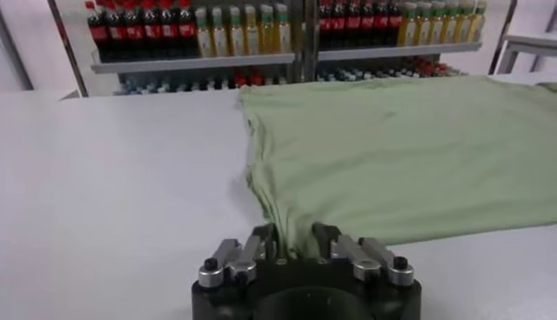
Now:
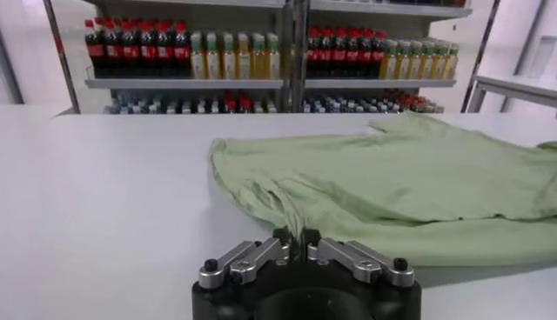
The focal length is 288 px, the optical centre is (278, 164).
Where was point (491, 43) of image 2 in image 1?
out of view
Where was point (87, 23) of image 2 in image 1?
[88, 4]
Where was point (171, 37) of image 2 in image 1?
[175, 14]
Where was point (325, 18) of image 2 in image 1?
out of view
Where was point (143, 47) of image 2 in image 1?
[146, 26]
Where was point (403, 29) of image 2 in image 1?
out of view
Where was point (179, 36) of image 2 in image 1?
[184, 13]
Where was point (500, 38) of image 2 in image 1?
out of view
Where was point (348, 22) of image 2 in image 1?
out of view
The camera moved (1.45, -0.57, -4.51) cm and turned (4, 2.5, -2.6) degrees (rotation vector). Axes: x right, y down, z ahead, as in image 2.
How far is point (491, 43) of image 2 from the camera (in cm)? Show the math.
Same point in image 1: out of view, so can't triangulate
Depth by eye ≈ 222.2 cm
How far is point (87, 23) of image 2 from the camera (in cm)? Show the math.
Same point in image 1: (88, 4)
Lens distortion: small
Without the rotation = (88, 4) rotated by (-4, -2.5, 2.6) degrees = (84, 17)
Parallax in y = 17 - 23 = -6 px, too small to triangulate
Depth by eye ≈ 120.8 cm
